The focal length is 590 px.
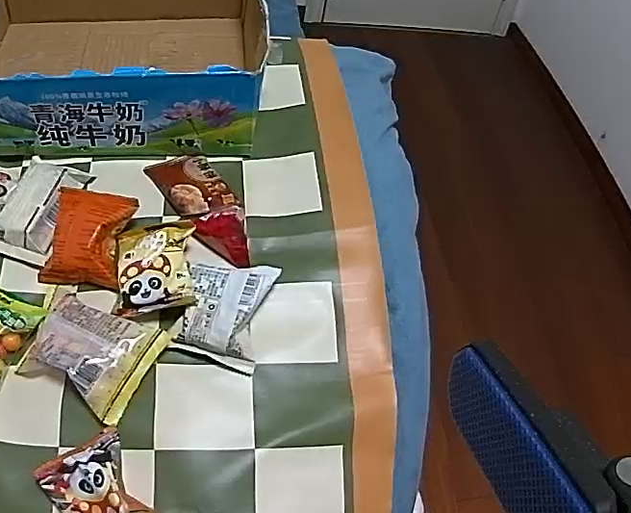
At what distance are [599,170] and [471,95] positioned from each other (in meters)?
0.542

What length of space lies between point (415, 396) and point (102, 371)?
0.896 feet

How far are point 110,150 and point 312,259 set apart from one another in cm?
22.4

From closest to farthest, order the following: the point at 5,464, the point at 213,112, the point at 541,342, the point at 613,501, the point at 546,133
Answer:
1. the point at 613,501
2. the point at 5,464
3. the point at 213,112
4. the point at 541,342
5. the point at 546,133

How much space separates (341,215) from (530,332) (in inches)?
45.01

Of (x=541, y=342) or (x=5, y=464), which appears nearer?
(x=5, y=464)

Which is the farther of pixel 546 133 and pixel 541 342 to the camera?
pixel 546 133

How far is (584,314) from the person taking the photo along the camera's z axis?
158.3cm

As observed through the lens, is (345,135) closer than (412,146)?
Yes

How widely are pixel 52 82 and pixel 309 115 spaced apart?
26.4 centimetres

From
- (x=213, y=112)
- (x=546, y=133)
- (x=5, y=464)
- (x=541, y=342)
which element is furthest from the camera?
(x=546, y=133)

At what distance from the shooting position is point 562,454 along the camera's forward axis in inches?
3.57

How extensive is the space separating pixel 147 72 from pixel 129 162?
0.333 feet

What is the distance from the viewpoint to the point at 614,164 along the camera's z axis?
1832 millimetres

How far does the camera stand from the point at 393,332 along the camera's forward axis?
528 mm

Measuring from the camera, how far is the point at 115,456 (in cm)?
39.2

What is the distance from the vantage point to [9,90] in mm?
475

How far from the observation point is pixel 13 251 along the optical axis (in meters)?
0.491

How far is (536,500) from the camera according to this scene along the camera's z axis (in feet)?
0.305

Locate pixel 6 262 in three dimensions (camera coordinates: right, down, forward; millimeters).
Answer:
(-280, 11, 493)

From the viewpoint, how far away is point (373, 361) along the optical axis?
490mm

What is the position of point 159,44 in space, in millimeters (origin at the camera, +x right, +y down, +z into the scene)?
(-184, -253, 663)

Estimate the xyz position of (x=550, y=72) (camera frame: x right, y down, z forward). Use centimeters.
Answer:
(93.6, -66.7, 210.8)
